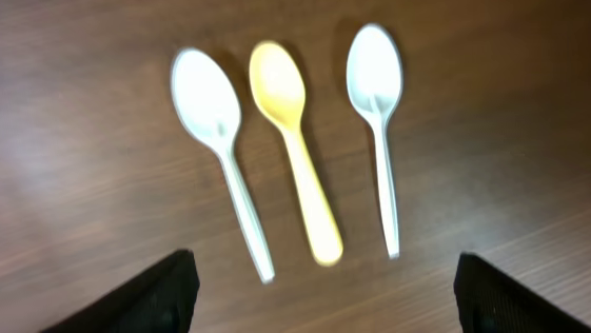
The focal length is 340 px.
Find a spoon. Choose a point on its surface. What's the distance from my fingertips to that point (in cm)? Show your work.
Where the fingertips would meet: pixel (324, 267), depth ≈ 9.5 cm
Spoon: pixel (203, 92), depth ≈ 21.4 cm
Forward = object depth - fingertip depth = 21.4 - 9.5 = 11.9 cm
Right of the fingertips ≈ -7.6 cm
Down from the fingertips ≈ -6.6 cm
Distance = √(forward² + right² + down²) = √(11.9² + (-7.6)² + (-6.6)²) = 15.6 cm
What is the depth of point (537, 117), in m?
0.265
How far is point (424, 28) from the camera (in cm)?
24.1
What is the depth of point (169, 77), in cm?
22.0
